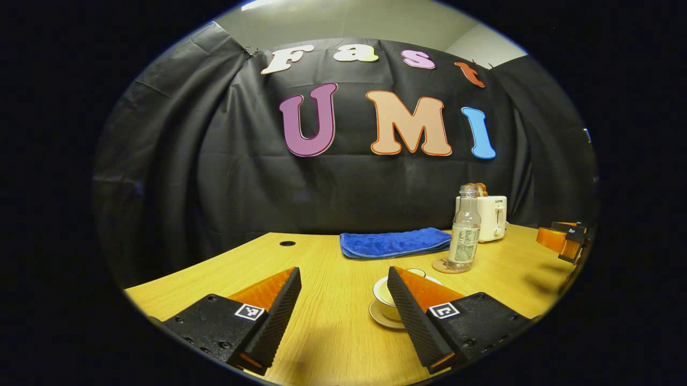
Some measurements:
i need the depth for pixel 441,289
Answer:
around 9.0 centimetres
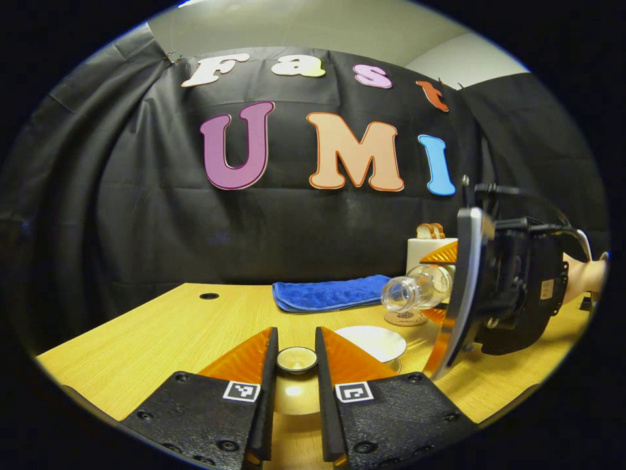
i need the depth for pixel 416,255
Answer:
around 59.7 centimetres
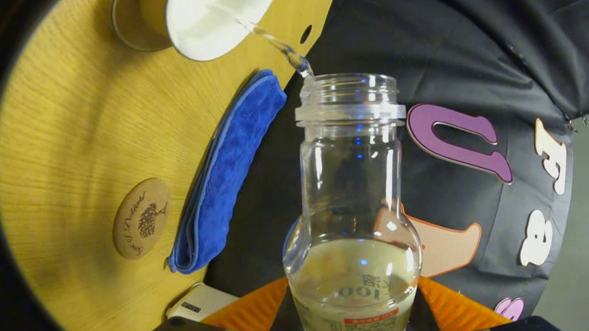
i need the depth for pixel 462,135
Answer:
around 59.0 centimetres
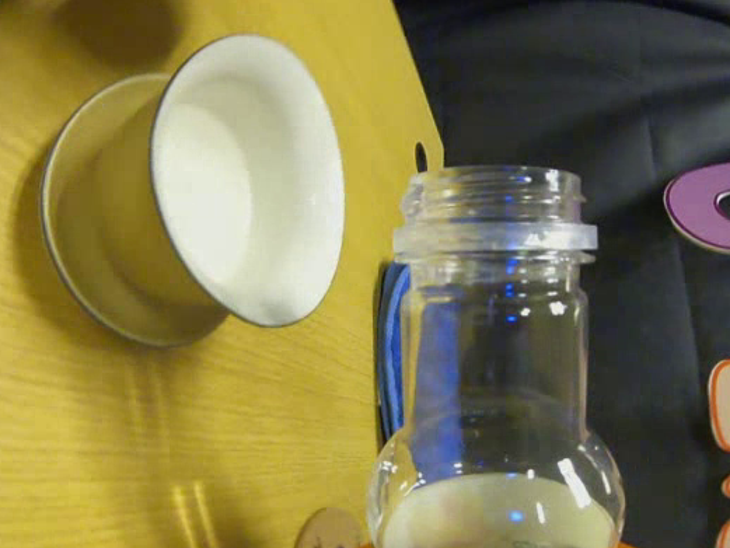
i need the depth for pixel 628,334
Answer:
around 49.5 centimetres
